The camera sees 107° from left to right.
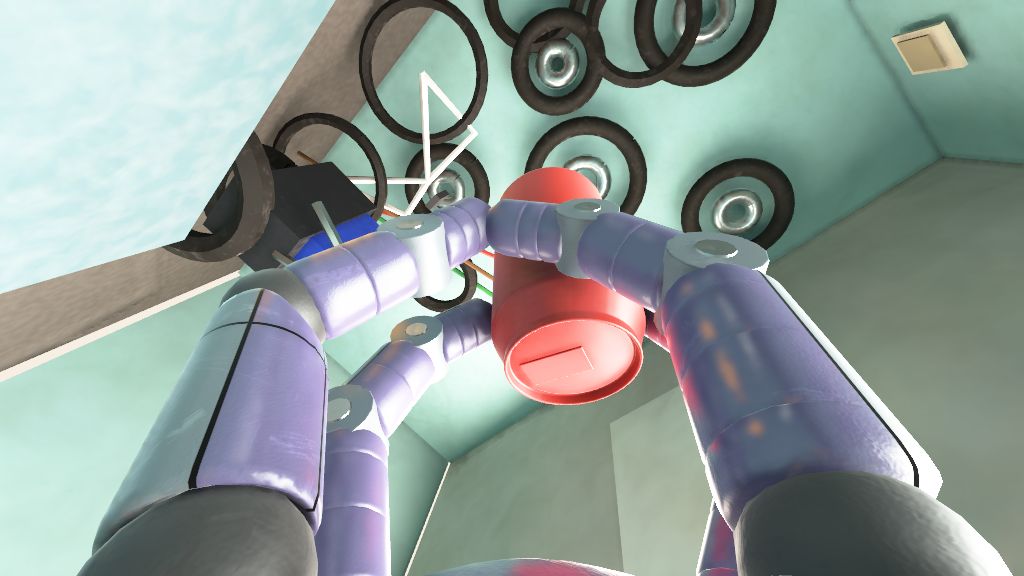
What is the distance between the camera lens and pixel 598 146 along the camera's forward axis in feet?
9.226

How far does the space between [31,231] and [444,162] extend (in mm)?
1949

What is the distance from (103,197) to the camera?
55.0 centimetres

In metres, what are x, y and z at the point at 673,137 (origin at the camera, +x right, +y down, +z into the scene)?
(1.137, -1.059, 2.710)

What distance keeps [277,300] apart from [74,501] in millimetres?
3512

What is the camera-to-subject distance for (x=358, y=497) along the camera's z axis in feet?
0.291

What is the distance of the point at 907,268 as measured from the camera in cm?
206.4

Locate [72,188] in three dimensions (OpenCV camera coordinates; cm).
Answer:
(-57.0, -12.9, 49.9)

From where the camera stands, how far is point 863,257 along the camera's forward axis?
233.5 cm

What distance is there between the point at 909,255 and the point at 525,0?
2.743 meters

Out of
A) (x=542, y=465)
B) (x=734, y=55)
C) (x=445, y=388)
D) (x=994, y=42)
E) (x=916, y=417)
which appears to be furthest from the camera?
(x=445, y=388)

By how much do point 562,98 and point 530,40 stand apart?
400 millimetres

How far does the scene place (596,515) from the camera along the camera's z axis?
230.2 centimetres

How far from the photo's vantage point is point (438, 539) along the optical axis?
3.329 meters

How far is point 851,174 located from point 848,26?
0.903 meters

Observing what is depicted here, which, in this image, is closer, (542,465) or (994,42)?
(994,42)

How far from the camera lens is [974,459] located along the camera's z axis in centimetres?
132.2

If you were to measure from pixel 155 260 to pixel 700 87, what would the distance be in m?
3.762

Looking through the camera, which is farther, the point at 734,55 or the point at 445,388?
the point at 445,388

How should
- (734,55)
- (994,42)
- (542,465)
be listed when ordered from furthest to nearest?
(542,465) → (734,55) → (994,42)

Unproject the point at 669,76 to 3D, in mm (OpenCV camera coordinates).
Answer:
(992, -1332, 2425)

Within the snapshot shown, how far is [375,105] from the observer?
228.0 cm

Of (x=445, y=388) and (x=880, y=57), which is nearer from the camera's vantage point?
(x=880, y=57)
